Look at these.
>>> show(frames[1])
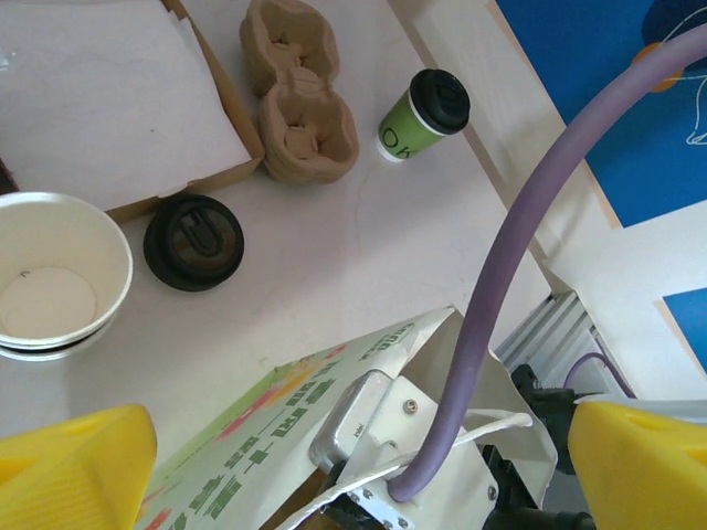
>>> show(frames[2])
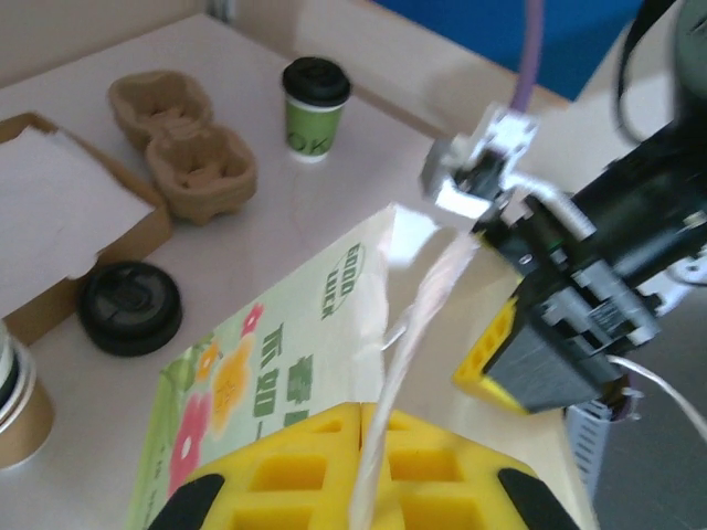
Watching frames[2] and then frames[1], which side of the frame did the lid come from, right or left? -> left
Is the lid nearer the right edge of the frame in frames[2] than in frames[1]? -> no
